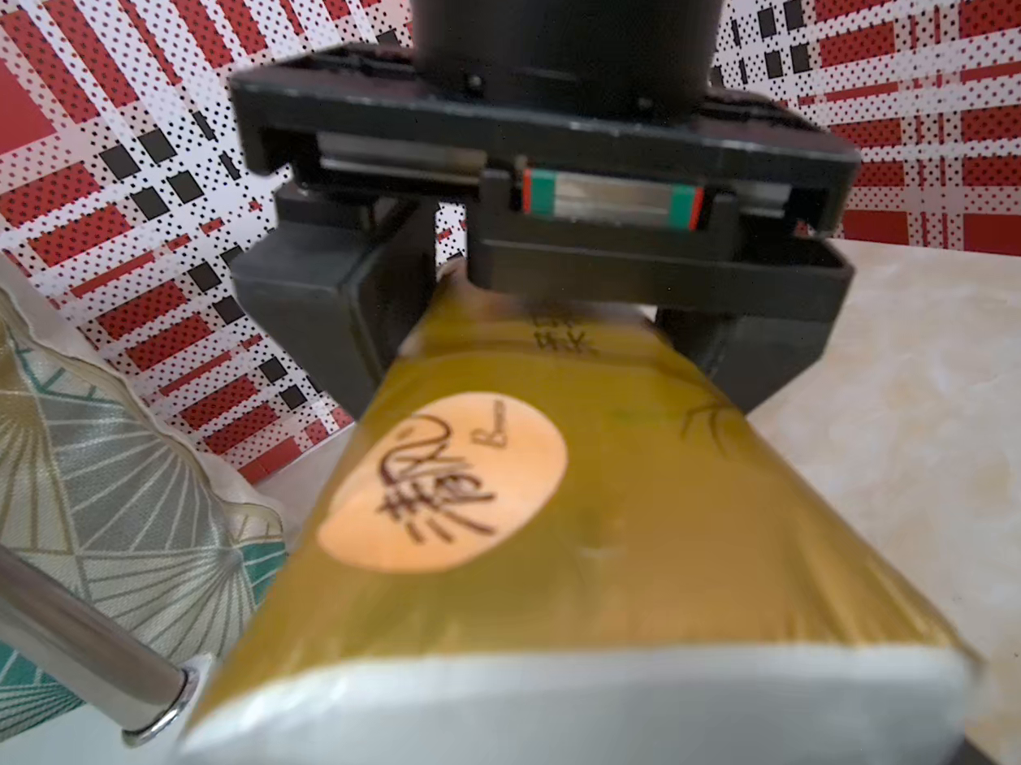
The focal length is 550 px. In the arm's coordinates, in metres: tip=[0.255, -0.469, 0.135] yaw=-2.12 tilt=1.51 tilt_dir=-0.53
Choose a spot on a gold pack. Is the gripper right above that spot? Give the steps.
Gold pack: pixel (580, 500)
Where the gripper would land: (584, 700)
Error right in the picture ≈ 0.017 m
Error up in the picture ≈ -0.010 m (measured parallel to the ground, though from here the point appears above the landing spot)
Picture right, in the arm's axes = (cos(yaw), sin(yaw)) = (cos(-2.12), sin(-2.12)) = (-0.522, -0.853)
Picture up, in the arm's axes = (-sin(yaw), cos(yaw)) = (0.853, -0.522)
Move = error right · picture right + error up · picture up = 0.017 · (-0.522, -0.853) + (-0.010) · (0.853, -0.522) = (-0.017, -0.009) m
Target = tip + move = (0.255, -0.469) + (-0.017, -0.009) = (0.238, -0.478) m
Distance to move = √((-0.017)² + (-0.009)²) = 0.019 m
Lined up (within 0.02 m)? 0.019 < 0.02, so yes
